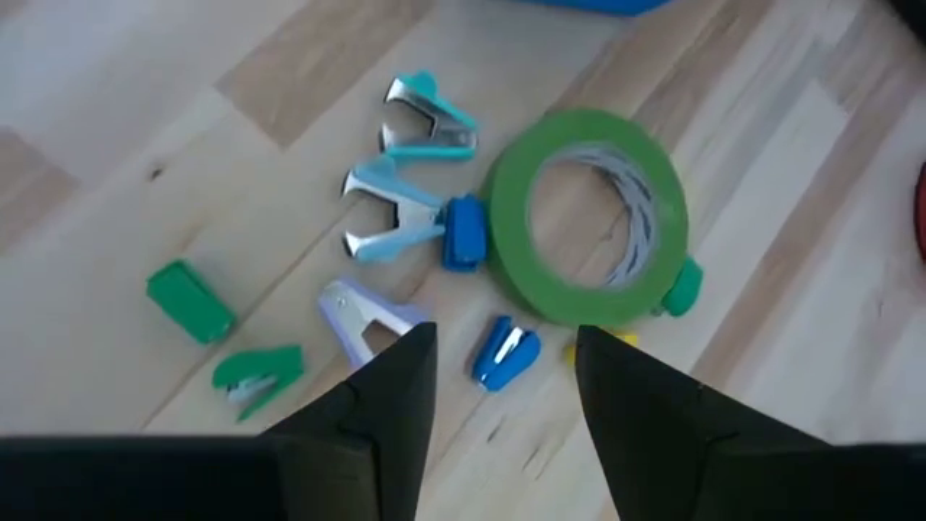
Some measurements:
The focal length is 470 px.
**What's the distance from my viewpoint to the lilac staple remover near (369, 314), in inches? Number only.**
9

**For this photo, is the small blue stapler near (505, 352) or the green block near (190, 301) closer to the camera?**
green block

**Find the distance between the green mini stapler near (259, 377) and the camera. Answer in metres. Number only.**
0.21

